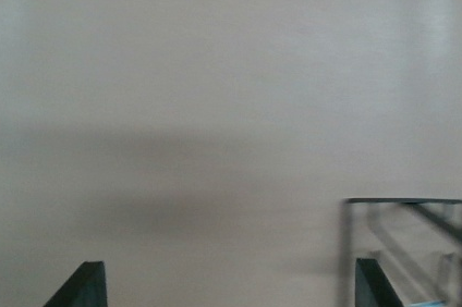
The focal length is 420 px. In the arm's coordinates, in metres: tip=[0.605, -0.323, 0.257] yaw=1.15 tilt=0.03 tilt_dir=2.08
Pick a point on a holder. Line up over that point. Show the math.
Holder: pixel (430, 260)
Going straight down, the gripper lands at: (244, 153)
Offset right in the image ≈ 0.191 m
Offset up in the image ≈ -0.116 m
Image right, in the arm's axes = (cos(yaw), sin(yaw)) = (cos(1.15), sin(1.15)) = (0.408, 0.913)
Image up, in the arm's axes = (-sin(yaw), cos(yaw)) = (-0.913, 0.408)
Move = offset right × image right + offset up × image up = 0.191 × (0.408, 0.913) + (-0.116) × (-0.913, 0.408) = (0.184, 0.127) m
Target = tip + move = (0.605, -0.323) + (0.184, 0.127) = (0.789, -0.196) m
Distance to move = √(0.184² + 0.127²) = 0.224 m
Lined up to begin with (within 0.02 m)? 0.224 ≥ 0.02, so no
